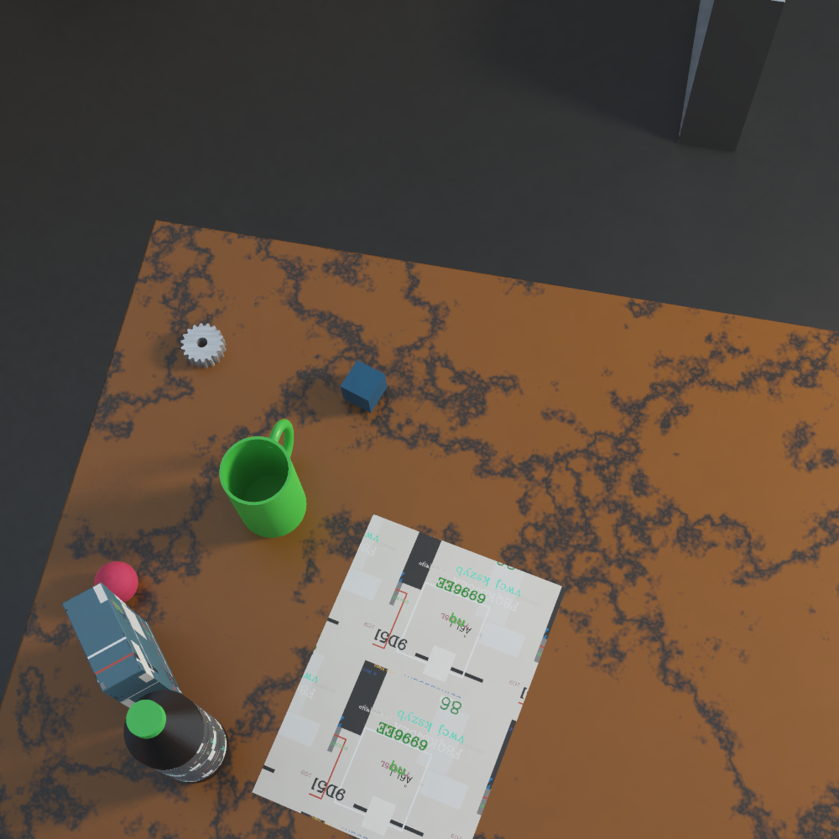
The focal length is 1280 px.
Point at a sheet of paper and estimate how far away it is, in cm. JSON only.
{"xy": [411, 690], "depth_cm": 124.6}
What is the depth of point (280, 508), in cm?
123.7
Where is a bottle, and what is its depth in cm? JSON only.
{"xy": [175, 737], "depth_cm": 107.8}
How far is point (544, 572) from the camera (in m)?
1.283
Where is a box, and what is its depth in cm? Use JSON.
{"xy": [118, 646], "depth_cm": 109.9}
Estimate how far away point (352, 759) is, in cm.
122.5
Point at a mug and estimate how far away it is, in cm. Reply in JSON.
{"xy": [262, 479], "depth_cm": 132.8}
